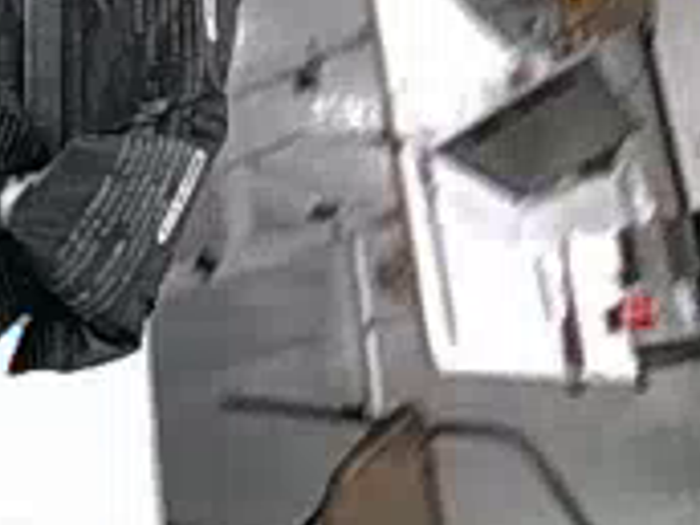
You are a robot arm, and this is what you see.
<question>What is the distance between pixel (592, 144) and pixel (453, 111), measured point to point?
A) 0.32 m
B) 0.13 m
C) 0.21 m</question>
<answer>C</answer>
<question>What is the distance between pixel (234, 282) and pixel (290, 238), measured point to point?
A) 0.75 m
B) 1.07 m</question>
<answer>A</answer>
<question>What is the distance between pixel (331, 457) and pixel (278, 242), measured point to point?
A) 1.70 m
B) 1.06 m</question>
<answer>B</answer>
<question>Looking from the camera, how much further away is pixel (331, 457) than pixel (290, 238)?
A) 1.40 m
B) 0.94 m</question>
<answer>B</answer>
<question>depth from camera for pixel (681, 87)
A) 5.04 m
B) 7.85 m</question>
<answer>B</answer>
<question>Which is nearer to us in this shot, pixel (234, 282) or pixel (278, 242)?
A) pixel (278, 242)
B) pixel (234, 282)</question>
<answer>A</answer>
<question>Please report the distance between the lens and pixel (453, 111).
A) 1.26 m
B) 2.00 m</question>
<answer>A</answer>
